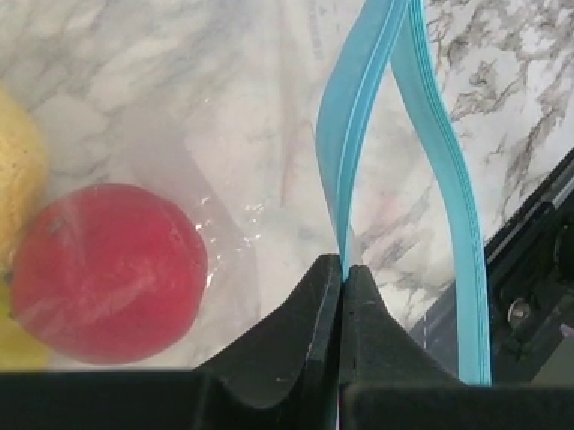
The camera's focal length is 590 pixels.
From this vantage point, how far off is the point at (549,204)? 519mm
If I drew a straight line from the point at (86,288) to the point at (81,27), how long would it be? 141mm
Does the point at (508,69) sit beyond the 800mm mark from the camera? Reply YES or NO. NO
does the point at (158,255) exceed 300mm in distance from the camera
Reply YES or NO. NO
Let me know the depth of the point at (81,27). 309mm
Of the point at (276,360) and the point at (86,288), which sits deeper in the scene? The point at (86,288)
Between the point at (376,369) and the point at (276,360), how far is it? 14mm
